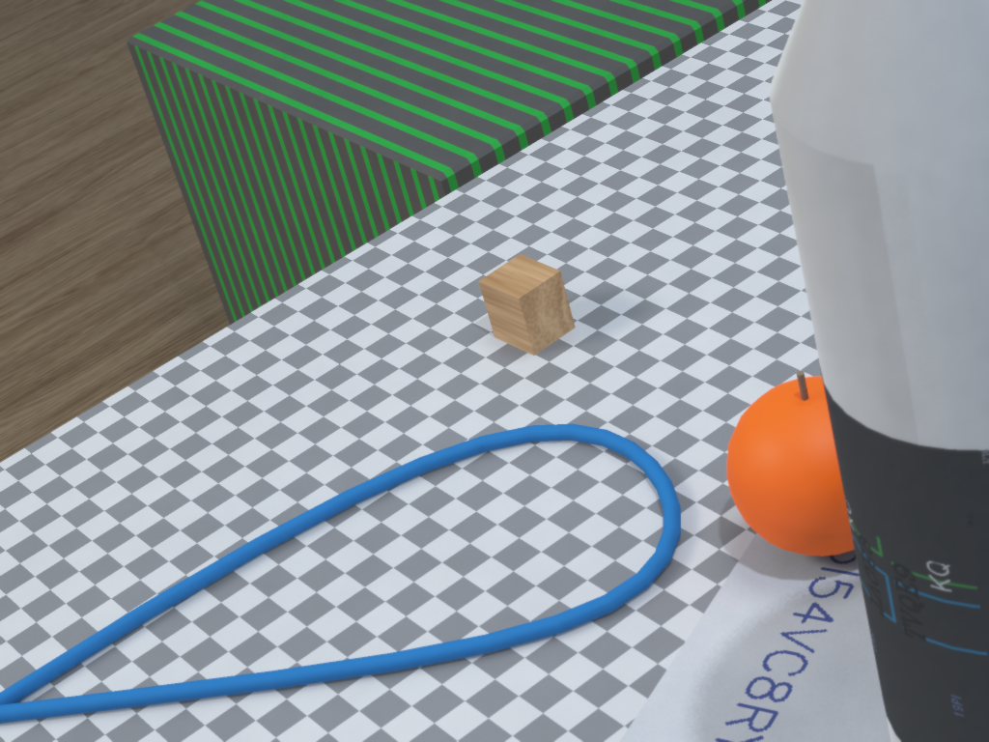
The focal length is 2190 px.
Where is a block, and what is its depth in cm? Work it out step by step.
Pixel: (526, 304)
Endpoints: (514, 257), (540, 350)
Apparent size = √((540 - 514)² + (350 - 257)²) = 97 px
Actual size ≈ 3.9 cm
Depth = focal length × actual size / apparent size = 2190 × 3.9 / 97 = 88.1 cm
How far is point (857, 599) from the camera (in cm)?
71.0
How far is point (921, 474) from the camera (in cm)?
52.2
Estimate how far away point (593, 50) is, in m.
1.812
